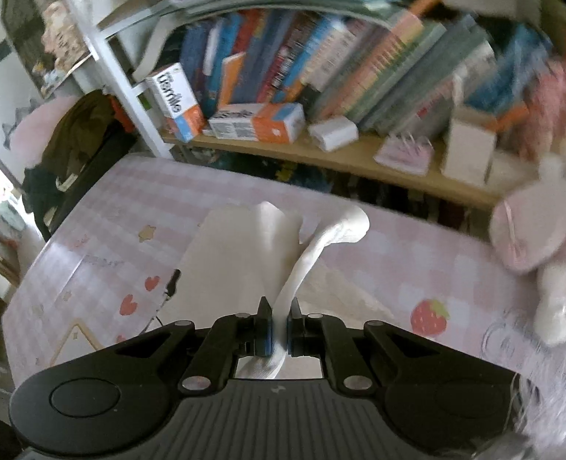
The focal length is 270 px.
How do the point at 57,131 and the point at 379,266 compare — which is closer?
the point at 379,266

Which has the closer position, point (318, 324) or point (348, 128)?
point (318, 324)

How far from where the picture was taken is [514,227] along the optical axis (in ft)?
0.639

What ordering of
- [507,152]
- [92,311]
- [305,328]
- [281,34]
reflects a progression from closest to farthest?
[305,328] → [507,152] → [281,34] → [92,311]

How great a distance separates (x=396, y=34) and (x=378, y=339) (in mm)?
299

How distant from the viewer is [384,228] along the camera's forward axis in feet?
0.976

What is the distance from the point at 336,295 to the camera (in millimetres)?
265

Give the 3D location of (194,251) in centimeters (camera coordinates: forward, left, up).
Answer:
(34.2, 11.4, -2.7)

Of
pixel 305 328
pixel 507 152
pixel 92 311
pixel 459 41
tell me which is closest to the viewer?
pixel 305 328

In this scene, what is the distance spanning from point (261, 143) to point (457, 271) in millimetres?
310

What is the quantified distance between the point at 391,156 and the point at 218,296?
0.260 m

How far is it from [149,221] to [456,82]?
472 millimetres

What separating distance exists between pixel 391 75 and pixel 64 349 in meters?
0.589

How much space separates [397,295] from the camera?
247 mm

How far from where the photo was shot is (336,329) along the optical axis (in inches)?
3.43

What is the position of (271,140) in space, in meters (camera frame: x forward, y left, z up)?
(0.384, 0.016, 0.129)

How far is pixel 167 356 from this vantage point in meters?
0.063

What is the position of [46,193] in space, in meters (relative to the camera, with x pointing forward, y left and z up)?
(0.561, 0.669, 0.113)

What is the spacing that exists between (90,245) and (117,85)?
30.8 centimetres

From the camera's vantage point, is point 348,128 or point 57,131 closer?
point 348,128

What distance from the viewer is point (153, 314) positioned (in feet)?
0.993

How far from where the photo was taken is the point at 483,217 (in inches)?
10.66

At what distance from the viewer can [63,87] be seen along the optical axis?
1.920ft
